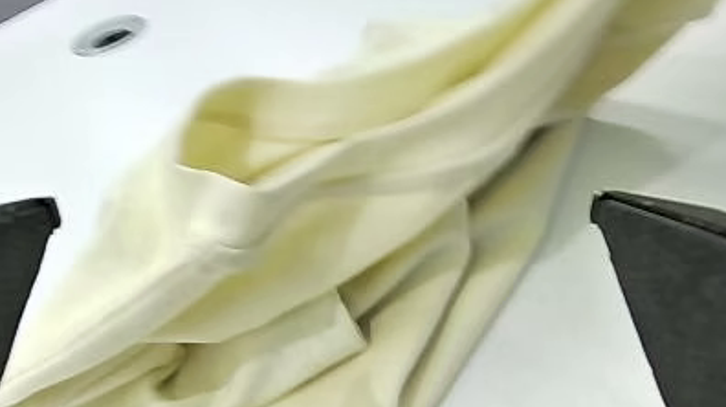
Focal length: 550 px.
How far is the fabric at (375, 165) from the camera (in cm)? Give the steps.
True size ~ 12.0 cm
Endpoints: (248, 79), (523, 267)
Apparent size = sqrt((523 - 248)**2 + (267 - 79)**2) = 333 px
Depth = focal length * true size / apparent size = 550 * 12.0 / 333 = 19.8 cm
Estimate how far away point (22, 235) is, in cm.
8.9
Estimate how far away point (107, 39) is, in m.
0.48
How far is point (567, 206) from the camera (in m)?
0.23
